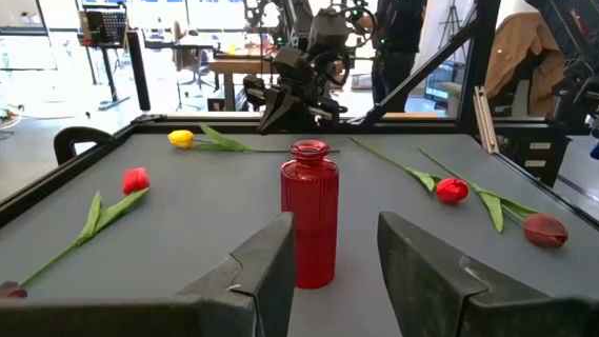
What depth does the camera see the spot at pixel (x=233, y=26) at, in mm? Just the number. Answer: 4425
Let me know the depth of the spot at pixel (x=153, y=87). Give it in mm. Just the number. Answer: 4307
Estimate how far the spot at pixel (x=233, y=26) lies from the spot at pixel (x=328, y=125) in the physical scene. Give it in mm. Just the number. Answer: 4169
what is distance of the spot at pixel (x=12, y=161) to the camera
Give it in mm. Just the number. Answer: 2656
